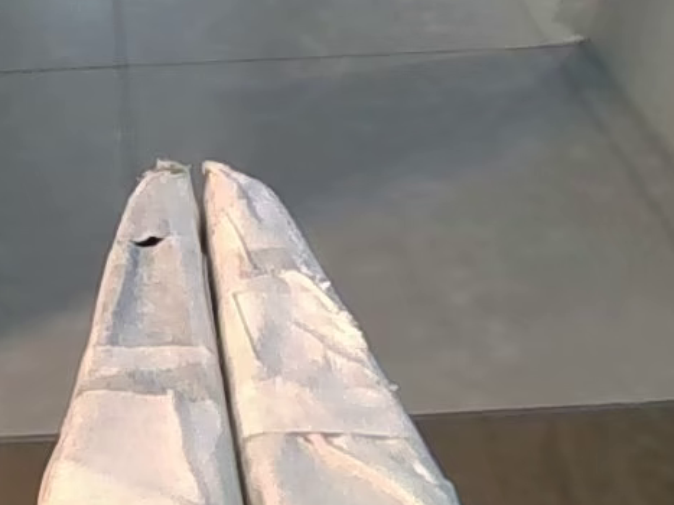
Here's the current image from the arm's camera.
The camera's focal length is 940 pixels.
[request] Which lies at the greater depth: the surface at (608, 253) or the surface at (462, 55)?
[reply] surface at (462, 55)
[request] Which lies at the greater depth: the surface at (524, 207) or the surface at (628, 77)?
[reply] surface at (628, 77)
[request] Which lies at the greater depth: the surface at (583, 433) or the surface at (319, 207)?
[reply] surface at (319, 207)
